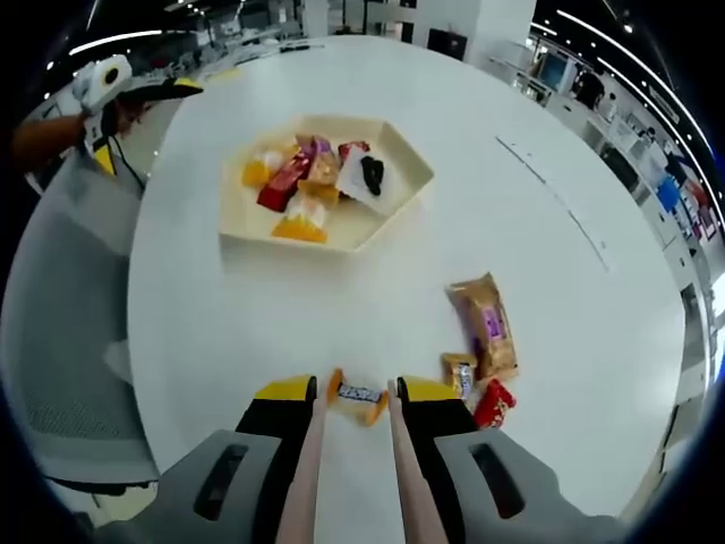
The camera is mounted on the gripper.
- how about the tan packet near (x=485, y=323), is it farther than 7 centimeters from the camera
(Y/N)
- Y
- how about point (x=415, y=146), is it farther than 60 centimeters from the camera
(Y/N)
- N
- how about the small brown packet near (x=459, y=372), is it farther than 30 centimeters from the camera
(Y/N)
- N
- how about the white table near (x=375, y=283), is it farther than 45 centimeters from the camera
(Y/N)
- N
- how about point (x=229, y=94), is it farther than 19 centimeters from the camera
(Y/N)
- Y
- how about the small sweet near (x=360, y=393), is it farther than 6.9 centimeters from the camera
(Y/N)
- Y
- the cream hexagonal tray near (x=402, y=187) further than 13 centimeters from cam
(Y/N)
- Y
